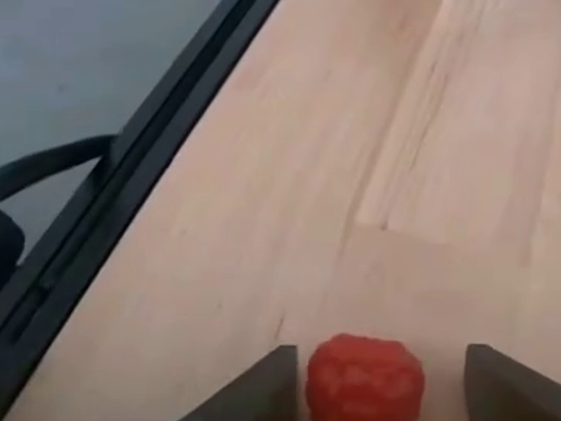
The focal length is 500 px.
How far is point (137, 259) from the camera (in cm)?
10.8
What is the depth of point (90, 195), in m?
0.117
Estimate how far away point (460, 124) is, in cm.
13.0
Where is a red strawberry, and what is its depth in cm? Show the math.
Location: (364, 403)
Opposite edges: (307, 401), (418, 417)
Size in pixels = √((418 - 307)² + (417 - 401)²) = 112 px
Real size ≈ 1.9 cm
Distance = focal length × real size / size in pixels = 500 × 1.9 / 112 = 8.5 cm
